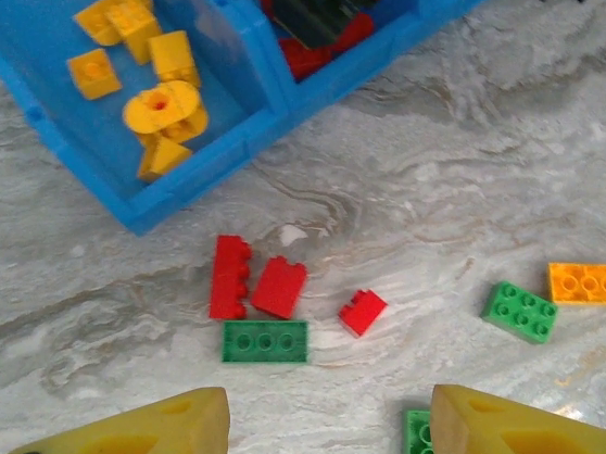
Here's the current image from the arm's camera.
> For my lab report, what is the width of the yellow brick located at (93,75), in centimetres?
3 cm
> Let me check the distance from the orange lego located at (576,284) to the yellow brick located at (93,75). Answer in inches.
17 in
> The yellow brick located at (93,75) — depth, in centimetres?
37 cm
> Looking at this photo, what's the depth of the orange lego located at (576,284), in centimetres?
33 cm
